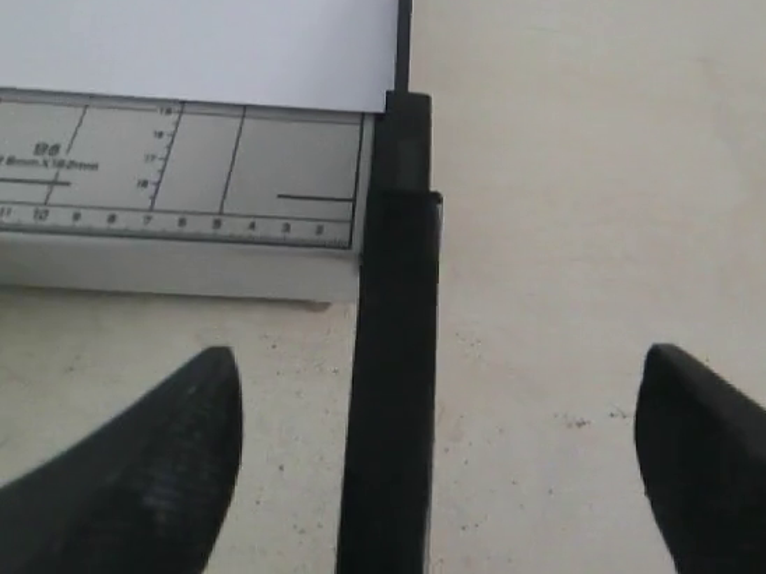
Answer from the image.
> You're looking through the wrist camera. How would you move to aim straight at the paper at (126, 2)? (in m)
left by 0.114 / up by 0.054
> Would the paper remain out ahead of the end effector after it moves 0.1 m forward?
Yes.
